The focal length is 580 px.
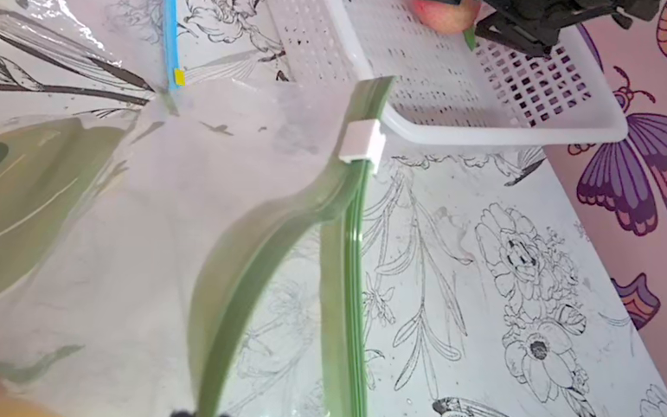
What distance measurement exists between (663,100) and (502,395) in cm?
36.6

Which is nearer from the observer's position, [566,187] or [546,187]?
[546,187]

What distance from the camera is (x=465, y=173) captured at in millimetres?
630

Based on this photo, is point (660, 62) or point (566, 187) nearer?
point (660, 62)

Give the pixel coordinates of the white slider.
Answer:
(363,144)

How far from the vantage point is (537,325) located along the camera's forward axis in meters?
0.600

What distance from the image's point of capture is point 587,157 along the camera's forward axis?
761 mm

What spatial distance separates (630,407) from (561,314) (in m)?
0.093

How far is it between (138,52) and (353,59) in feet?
0.537

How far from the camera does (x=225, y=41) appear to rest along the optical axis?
0.487 metres

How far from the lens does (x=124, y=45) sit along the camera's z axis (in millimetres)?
416

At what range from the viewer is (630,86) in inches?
28.32

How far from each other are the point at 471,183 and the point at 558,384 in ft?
0.583

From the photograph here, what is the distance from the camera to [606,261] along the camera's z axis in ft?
2.507

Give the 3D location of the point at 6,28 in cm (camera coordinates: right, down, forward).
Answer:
(-22.6, -11.6, 35.5)

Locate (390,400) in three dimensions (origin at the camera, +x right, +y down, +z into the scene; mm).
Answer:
(33, 125, 456)

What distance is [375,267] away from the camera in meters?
0.498
